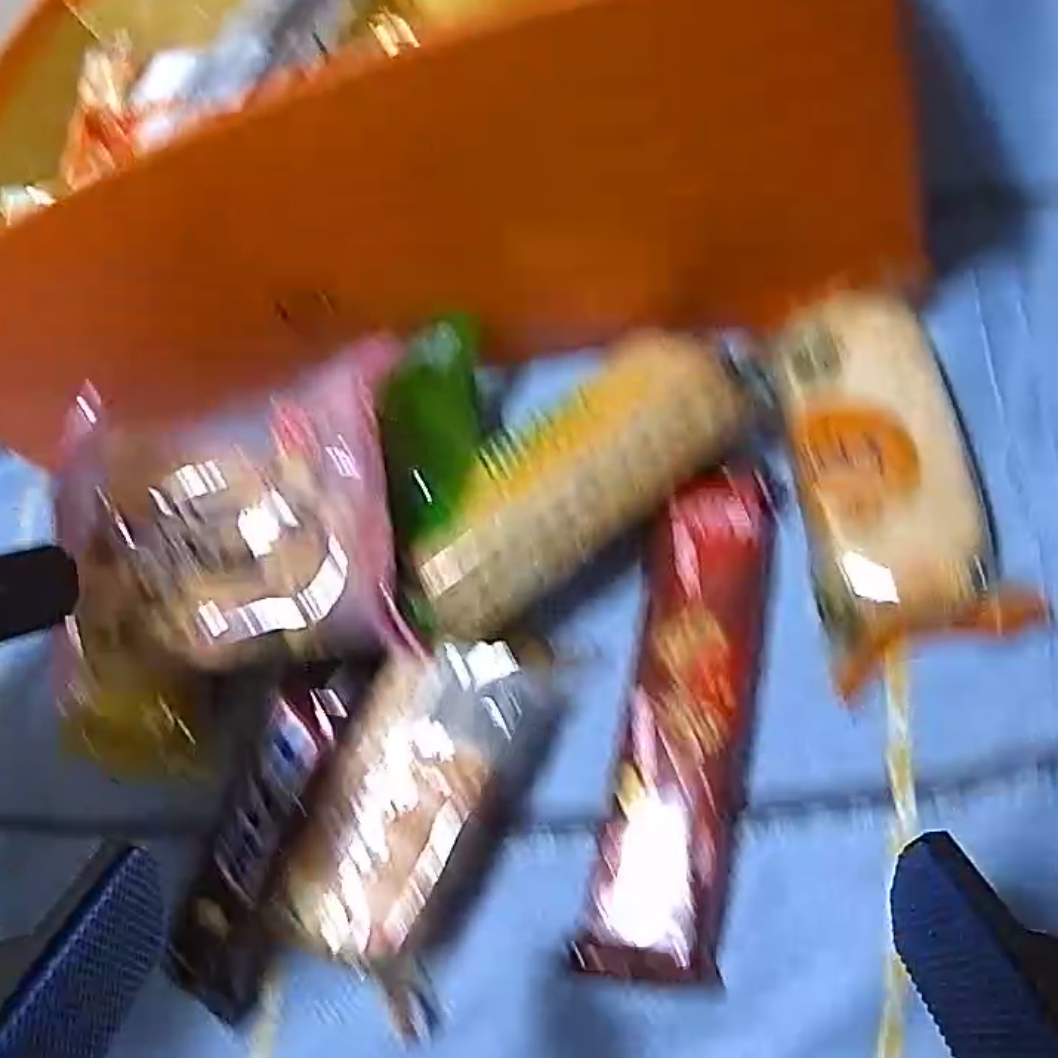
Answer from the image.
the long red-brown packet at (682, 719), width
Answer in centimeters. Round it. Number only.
3

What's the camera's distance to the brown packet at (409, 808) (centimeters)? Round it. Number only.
20

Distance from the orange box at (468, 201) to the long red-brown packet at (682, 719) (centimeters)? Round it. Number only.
13

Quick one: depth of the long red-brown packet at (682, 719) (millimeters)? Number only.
192

